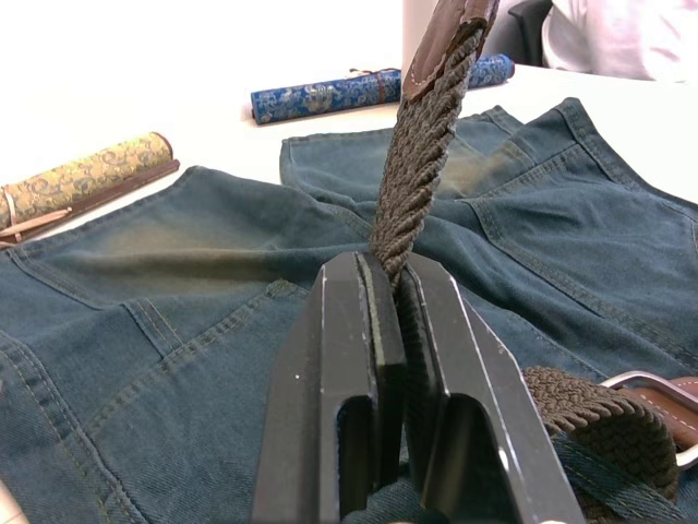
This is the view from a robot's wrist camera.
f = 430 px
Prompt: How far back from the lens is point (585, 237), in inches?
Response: 12 inches

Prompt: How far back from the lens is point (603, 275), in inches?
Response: 11 inches

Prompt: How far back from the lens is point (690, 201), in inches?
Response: 14 inches

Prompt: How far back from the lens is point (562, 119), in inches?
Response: 16 inches

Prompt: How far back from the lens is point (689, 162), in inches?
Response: 16 inches

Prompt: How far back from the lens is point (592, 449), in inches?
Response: 5 inches

